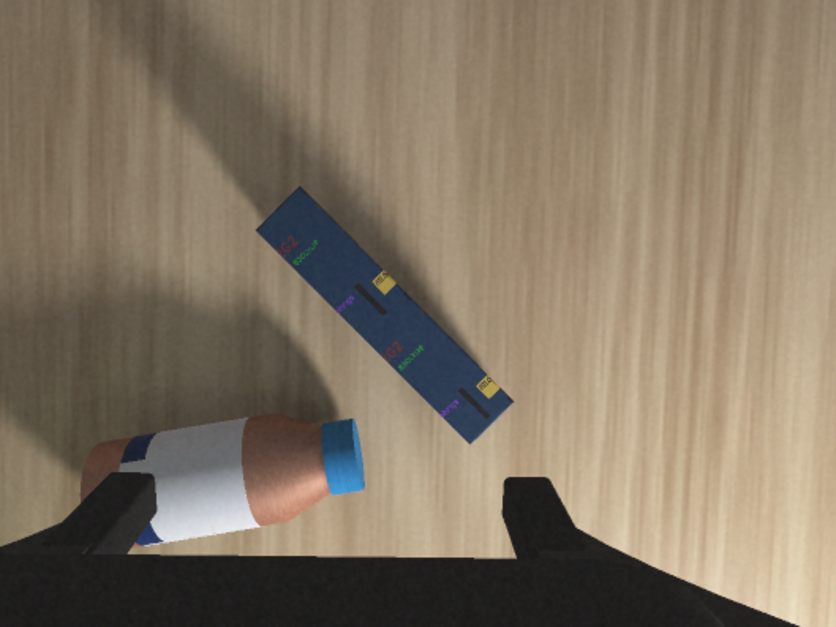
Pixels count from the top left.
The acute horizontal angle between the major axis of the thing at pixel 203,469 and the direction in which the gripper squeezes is 10 deg.
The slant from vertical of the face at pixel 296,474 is 66 deg.
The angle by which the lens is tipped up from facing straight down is 4 deg.
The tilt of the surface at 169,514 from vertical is 76 deg.
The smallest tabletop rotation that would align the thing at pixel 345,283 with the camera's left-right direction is 45 deg.
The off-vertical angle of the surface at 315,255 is 90 deg.
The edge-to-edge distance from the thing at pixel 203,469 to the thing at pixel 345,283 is 3.0 centimeters.
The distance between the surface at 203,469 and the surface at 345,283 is 9.2 centimeters.
